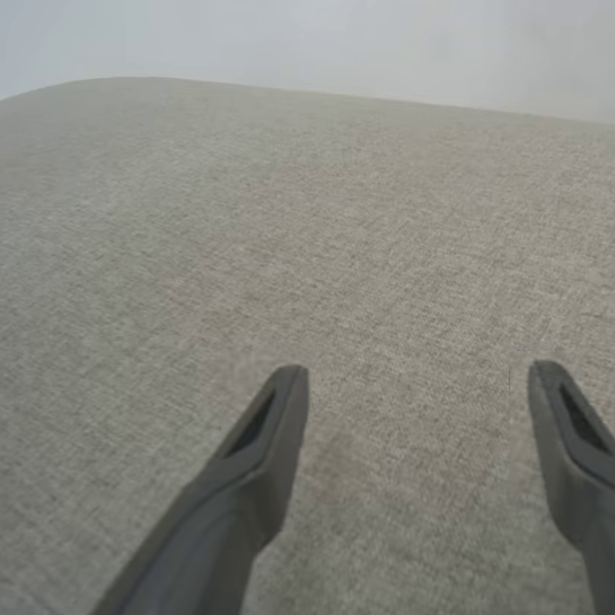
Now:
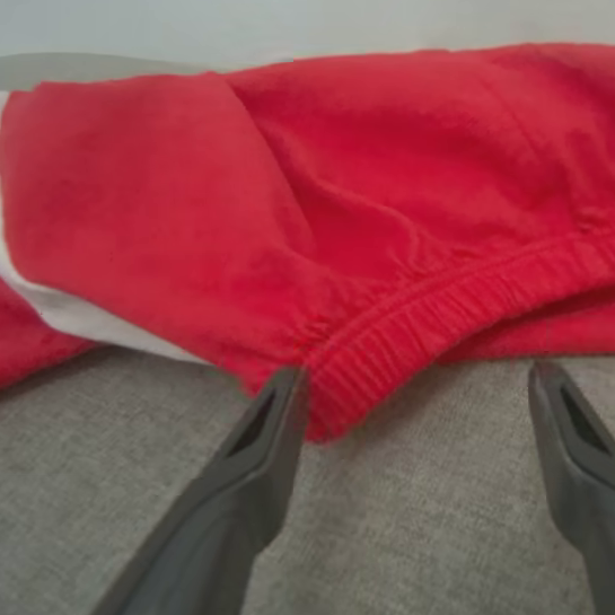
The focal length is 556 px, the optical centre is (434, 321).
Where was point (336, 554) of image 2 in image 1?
[469, 595]
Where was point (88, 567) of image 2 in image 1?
hidden
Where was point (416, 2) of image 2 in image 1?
[482, 23]
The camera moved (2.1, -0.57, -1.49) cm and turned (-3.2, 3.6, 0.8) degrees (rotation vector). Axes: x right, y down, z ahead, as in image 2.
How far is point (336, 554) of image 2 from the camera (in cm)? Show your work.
Match in image 1: (469, 595)
Lens distortion: small
With the camera's turn undone = (469, 595) rotated by (3.2, -3.6, -0.8) degrees = (437, 557)
Shift in x = 437 − 336 = 101 px
Pixels from centre = 437 − 434 = 3 px
Depth = (focal length × move right − pixels from centre × move ahead) ÷ shift = (556 × 2.1 − 3 × (-1.49)) ÷ 101 = (1167.6 − (-4.47)) ÷ 101 = 1172.07 ÷ 101 = 11.6 cm
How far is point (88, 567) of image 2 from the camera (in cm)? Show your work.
Match in image 1: hidden, so can't triangulate
Depth ≈ 12.0 cm
